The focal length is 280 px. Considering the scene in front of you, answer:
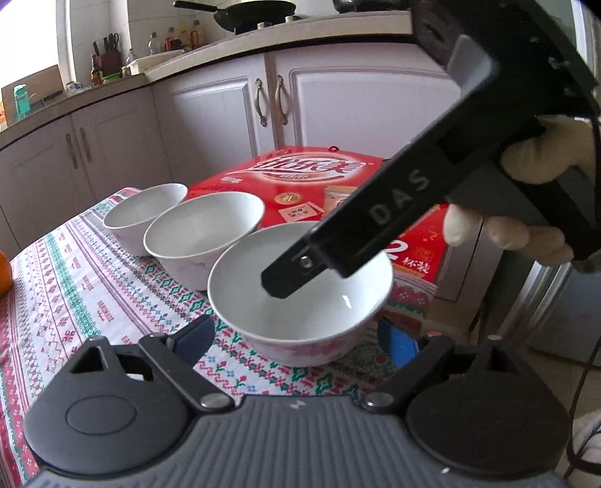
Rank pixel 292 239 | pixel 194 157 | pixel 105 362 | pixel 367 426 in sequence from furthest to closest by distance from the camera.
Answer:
pixel 194 157
pixel 292 239
pixel 105 362
pixel 367 426

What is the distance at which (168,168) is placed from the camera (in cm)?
114.5

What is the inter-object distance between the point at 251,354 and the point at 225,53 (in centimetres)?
78.7

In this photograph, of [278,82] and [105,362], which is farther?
[278,82]

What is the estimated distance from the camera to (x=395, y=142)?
1.946 feet

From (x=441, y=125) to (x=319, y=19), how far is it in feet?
1.982

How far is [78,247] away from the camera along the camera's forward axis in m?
0.328

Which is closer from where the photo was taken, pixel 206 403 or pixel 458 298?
pixel 206 403

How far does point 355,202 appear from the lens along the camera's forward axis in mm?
83

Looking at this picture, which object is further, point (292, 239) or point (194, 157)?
point (194, 157)

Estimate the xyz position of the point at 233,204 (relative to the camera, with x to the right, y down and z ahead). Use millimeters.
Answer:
(-65, -49, 274)

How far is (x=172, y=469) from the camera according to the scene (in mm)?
37

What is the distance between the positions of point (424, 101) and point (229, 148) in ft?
2.072

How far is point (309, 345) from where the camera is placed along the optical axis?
12.4 cm

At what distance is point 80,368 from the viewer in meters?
0.064

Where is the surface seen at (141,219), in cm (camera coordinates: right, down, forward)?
(-20.0, -4.4, 31.9)

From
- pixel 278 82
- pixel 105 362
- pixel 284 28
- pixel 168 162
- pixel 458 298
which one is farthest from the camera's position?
pixel 168 162

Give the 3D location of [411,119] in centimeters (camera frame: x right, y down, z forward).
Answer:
(25.6, -29.9, 54.0)

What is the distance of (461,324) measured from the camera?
77.1 centimetres

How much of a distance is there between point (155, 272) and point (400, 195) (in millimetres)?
263

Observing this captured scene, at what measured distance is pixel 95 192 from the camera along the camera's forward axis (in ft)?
2.865

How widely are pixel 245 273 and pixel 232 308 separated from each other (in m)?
0.035

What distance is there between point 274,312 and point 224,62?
81.2cm
